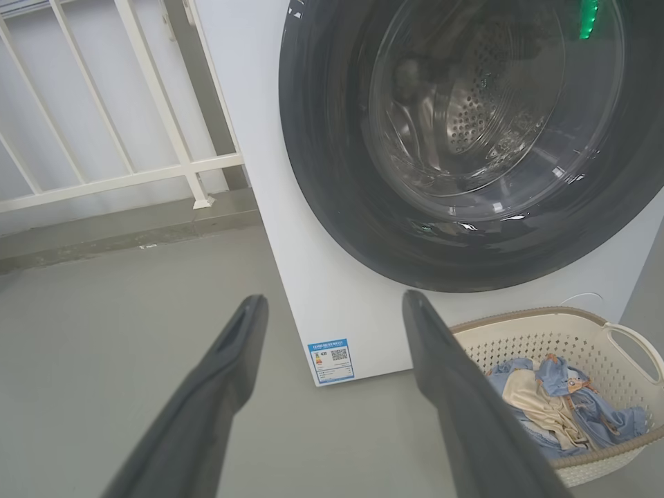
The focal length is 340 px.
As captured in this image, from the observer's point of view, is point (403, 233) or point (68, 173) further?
point (68, 173)

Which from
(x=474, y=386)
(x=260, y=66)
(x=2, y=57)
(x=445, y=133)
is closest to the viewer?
(x=474, y=386)

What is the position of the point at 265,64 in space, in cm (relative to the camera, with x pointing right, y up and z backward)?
(-6.6, 18.3, -33.6)

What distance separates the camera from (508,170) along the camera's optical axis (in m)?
0.461

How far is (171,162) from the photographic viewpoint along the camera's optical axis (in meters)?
1.078

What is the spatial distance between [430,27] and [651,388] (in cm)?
51.1

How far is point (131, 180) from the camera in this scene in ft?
3.466

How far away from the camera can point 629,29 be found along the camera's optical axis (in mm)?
326

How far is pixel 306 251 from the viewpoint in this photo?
0.450 meters

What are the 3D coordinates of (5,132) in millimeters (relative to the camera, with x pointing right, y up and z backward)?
(-945, 337, -968)

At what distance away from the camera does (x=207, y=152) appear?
41.96 inches

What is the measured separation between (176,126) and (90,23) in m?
0.321

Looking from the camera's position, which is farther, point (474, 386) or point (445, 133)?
point (445, 133)

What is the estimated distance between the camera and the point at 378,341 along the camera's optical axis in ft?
1.808

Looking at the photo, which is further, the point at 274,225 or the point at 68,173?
the point at 68,173

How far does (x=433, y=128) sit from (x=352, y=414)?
464mm

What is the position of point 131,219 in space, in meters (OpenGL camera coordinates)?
(-0.658, 0.096, -1.135)

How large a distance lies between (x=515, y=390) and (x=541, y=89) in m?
0.401

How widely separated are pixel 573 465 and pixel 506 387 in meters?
0.138

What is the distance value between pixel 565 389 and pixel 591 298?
0.646ft

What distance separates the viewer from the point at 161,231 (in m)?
1.079

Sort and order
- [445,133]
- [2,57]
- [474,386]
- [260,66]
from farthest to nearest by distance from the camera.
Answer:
[2,57] > [445,133] > [260,66] > [474,386]

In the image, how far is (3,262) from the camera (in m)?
1.071
